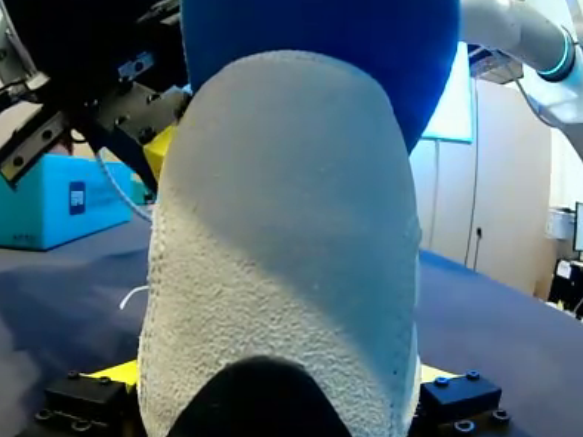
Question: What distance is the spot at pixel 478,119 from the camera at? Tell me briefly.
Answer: The z-distance from the camera to the spot at pixel 478,119 is 2.108 m.

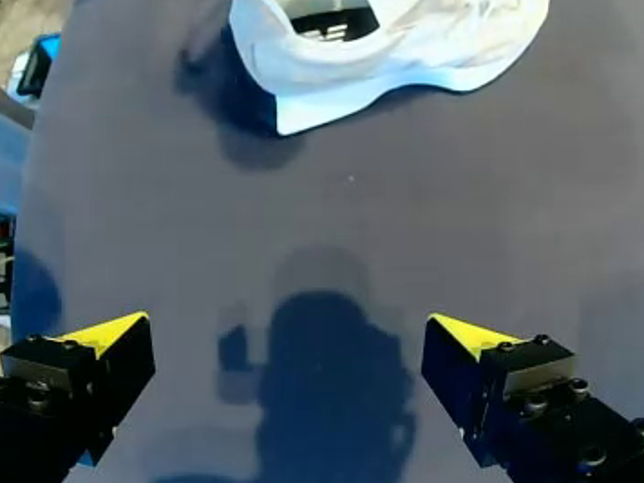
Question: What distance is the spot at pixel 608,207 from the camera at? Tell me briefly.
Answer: The z-distance from the camera to the spot at pixel 608,207 is 0.269 m.

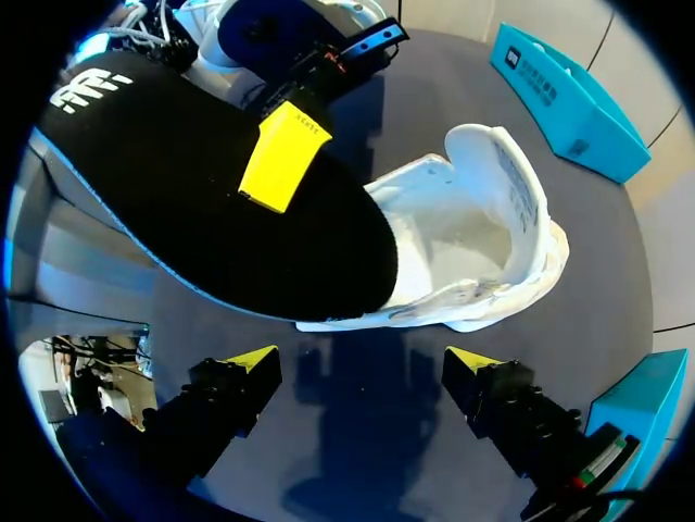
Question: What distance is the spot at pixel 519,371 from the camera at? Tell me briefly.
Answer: The z-distance from the camera to the spot at pixel 519,371 is 0.062 m.

